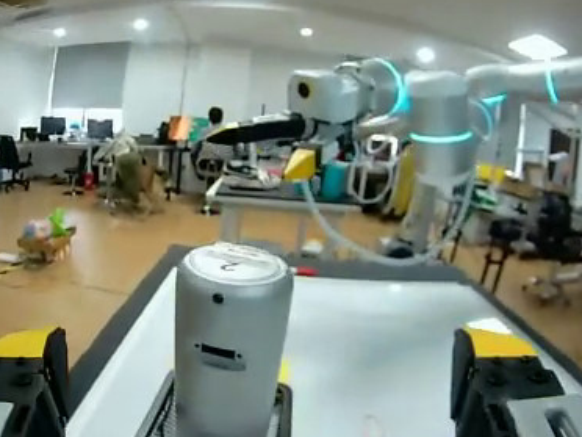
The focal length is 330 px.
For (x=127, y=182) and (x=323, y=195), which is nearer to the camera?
(x=323, y=195)

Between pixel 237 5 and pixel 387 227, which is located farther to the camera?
pixel 387 227

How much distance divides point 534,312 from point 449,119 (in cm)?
247.7

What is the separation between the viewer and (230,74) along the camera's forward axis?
4.64m

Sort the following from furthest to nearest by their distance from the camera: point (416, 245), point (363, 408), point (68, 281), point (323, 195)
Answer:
point (416, 245), point (68, 281), point (323, 195), point (363, 408)

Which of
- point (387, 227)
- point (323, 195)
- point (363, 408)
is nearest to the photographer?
point (363, 408)

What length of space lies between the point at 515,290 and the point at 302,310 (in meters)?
2.84

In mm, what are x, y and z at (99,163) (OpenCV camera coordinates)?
(-2699, -738, 4081)

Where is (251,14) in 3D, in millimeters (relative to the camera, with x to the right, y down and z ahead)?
(-455, -2493, 3505)

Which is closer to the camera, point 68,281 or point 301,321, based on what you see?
point 301,321

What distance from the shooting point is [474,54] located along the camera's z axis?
374.1 cm

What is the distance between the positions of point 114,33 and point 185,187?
105.98 inches

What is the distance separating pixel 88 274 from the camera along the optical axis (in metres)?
1.96

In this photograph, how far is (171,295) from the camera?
18.70 inches

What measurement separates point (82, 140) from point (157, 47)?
1.94 meters

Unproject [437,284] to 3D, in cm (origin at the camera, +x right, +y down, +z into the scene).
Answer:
(30.4, 14.0, 63.4)

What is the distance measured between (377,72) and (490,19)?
11.832ft

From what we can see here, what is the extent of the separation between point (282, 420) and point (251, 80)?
199.52 inches

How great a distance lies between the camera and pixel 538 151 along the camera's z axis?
12.708 ft

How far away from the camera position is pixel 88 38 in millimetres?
4007

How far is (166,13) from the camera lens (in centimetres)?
336.2

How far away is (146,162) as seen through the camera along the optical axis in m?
3.43

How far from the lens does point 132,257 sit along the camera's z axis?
2.38 m
